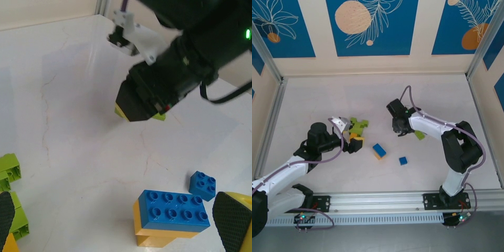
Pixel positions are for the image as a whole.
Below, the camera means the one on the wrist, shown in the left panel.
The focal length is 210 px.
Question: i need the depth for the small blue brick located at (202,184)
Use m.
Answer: The depth is 0.312 m.

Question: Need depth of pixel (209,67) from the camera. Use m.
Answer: Somewhere near 0.212 m.

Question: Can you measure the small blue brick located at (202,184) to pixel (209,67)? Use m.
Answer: That's roughly 0.180 m.

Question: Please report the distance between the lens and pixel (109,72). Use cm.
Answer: Maybe 49.1 cm.

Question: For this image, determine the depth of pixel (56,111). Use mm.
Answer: Pixel (56,111) sits about 352 mm away.

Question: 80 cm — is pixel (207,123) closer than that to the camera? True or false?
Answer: true

